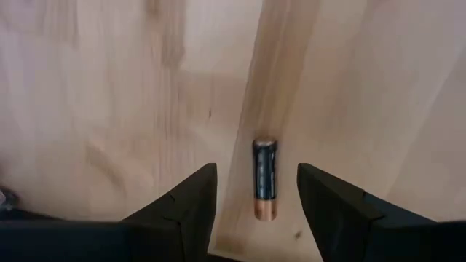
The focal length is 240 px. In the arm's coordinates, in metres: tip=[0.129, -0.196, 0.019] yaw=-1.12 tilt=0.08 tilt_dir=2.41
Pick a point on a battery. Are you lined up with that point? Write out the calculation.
Battery: pixel (264, 145)
Going straight down, the gripper lands at: (256, 152)
Gap right in the image ≈ 0.005 m
Gap up in the image ≈ 0.003 m
Image right, in the arm's axes = (cos(yaw), sin(yaw)) = (cos(-1.12), sin(-1.12)) = (0.436, -0.900)
Image up, in the arm's axes = (-sin(yaw), cos(yaw)) = (0.900, 0.436)
Move = gap right · image right + gap up · image up = 0.005 · (0.436, -0.900) + 0.003 · (0.900, 0.436) = (0.005, -0.003) m
Target = tip + move = (0.129, -0.196) + (0.005, -0.003) = (0.134, -0.199) m
Length of the move = √(0.005² + (-0.003)²) = 0.006 m
Lined up (within 0.02 m)? 0.006 < 0.02, so yes
